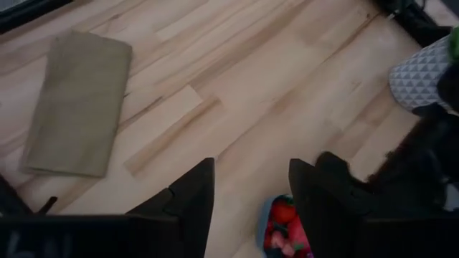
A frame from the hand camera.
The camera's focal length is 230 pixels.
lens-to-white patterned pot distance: 46.8 centimeters
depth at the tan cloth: 36.0 centimeters
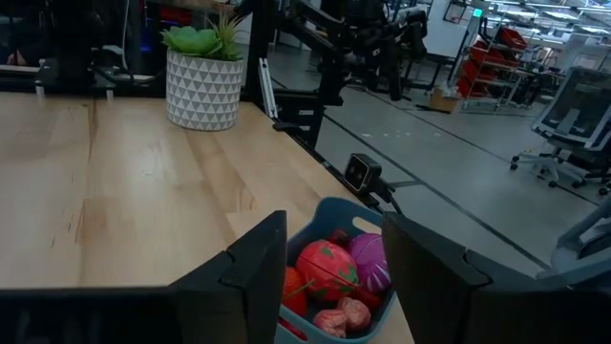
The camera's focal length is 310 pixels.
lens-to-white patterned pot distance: 51.1 centimeters
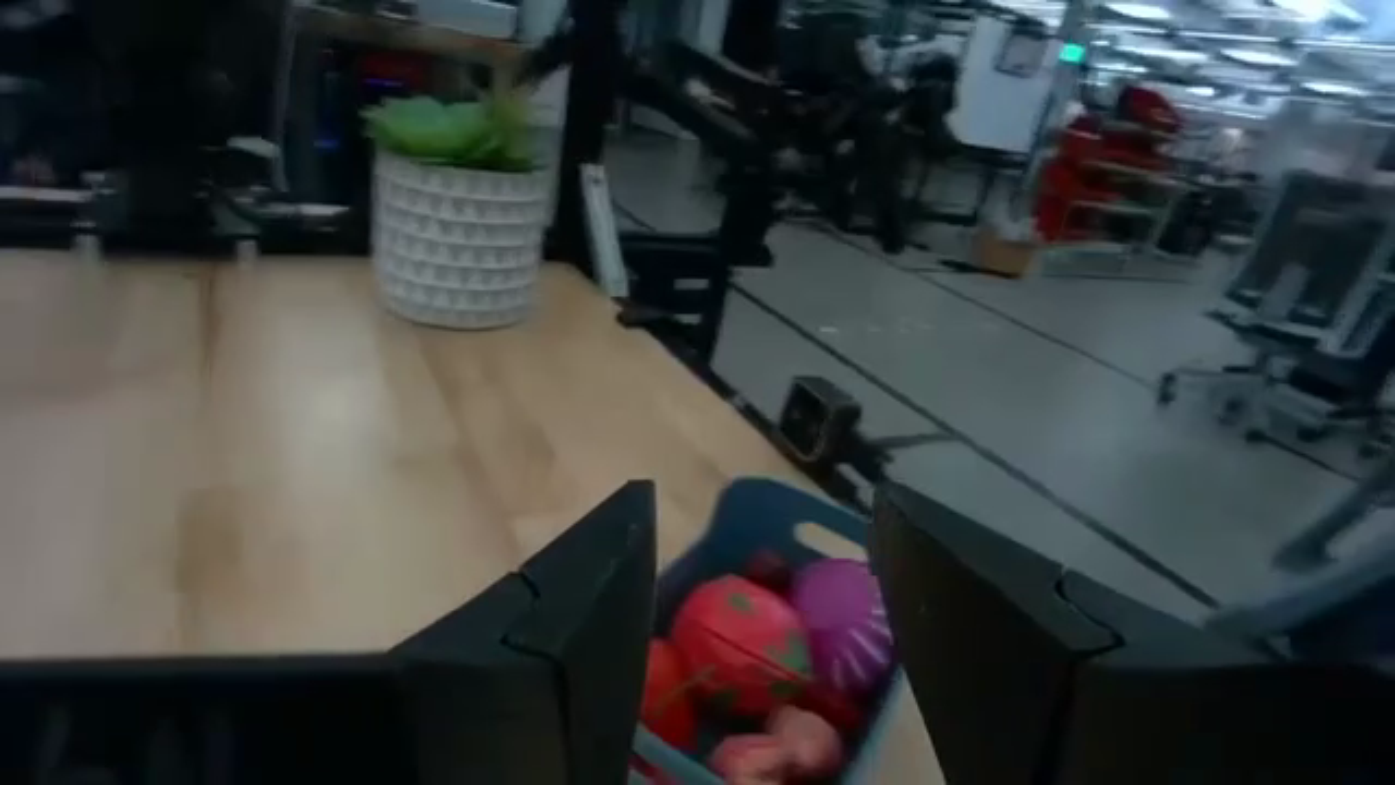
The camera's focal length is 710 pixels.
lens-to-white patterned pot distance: 51.9 centimeters
